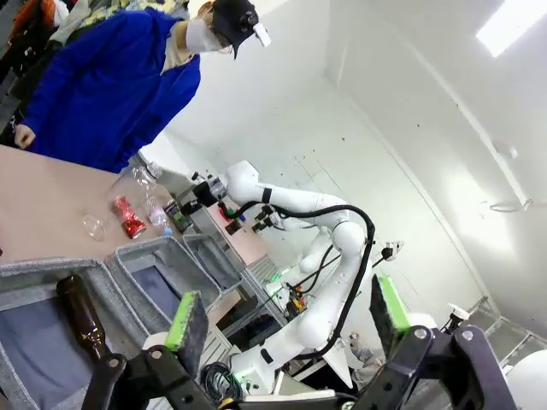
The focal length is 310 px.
Of the pair point (274,36) and point (314,51), the one farther out is point (314,51).
The distance between the lens and point (267,254) is 2.90 metres.
The distance from the camera to point (255,323) is 2.32 metres.
From the lens, point (299,289) is about 2.38 metres away.
Point (312,38) is at a depth of 2.56 metres.
Measured from the camera, point (273,276) is 2.63 metres away.
Straight-line distance, point (312,38) to point (299,289): 2.24 metres.
